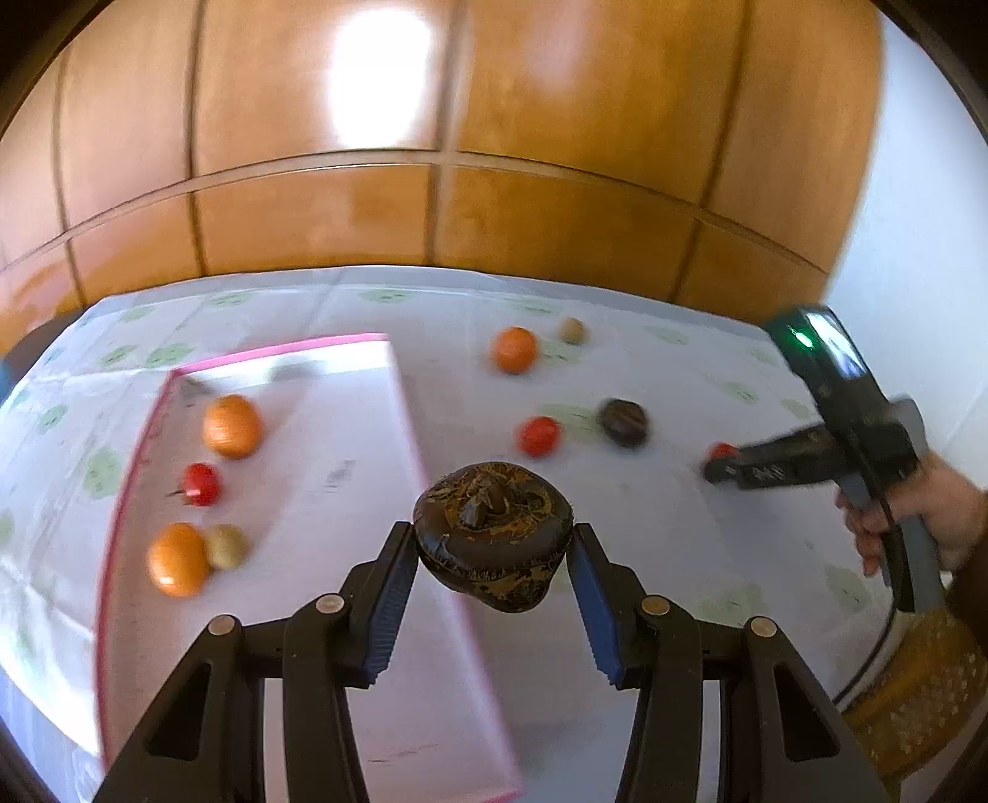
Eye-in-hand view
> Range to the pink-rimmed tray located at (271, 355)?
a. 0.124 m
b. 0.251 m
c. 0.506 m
b. 0.251 m
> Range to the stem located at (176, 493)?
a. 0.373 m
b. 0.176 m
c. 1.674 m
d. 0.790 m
b. 0.176 m
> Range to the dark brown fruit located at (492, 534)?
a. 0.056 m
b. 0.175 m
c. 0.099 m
c. 0.099 m
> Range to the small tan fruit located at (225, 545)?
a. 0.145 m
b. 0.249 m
a. 0.145 m
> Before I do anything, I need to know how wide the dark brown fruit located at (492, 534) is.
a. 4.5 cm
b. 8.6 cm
a. 4.5 cm
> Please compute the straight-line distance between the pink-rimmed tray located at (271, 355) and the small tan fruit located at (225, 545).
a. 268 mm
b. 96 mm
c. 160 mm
c. 160 mm
